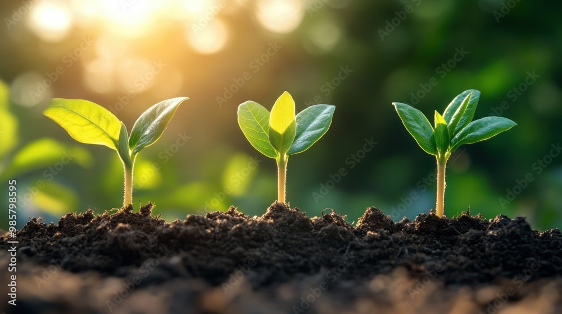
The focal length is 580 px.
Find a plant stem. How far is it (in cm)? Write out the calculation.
Location: (440, 184)
Opposite edges: (439, 216), (442, 156)
Size in pixels = sqrt((442 - 439)**2 + (216 - 156)**2) = 60 px
Physical size ~ 2.2 cm
Distance = focal length * physical size / size in pixels = 580 * 2.2 / 60 = 21.3 cm
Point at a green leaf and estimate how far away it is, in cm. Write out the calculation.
Location: (85, 121)
Opposite edges: (48, 104), (118, 136)
Size in pixels = sqrt((118 - 48)**2 + (136 - 104)**2) = 77 px
Physical size ~ 2.7 cm
Distance = focal length * physical size / size in pixels = 580 * 2.7 / 77 = 20.3 cm
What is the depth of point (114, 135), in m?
0.205
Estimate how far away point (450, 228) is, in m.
0.200
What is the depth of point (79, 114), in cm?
20.2
